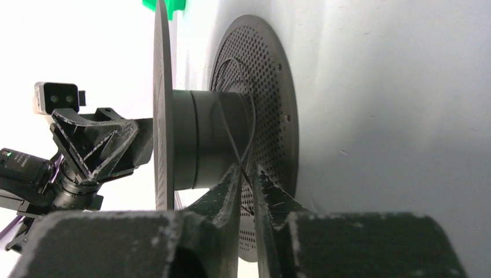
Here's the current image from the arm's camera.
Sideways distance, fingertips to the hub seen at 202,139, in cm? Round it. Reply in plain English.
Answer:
Centering the tool tip on the hub seen at 202,139 calls for a sideways translation of 3 cm to the left.
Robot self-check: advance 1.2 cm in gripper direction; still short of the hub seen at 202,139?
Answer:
Yep.
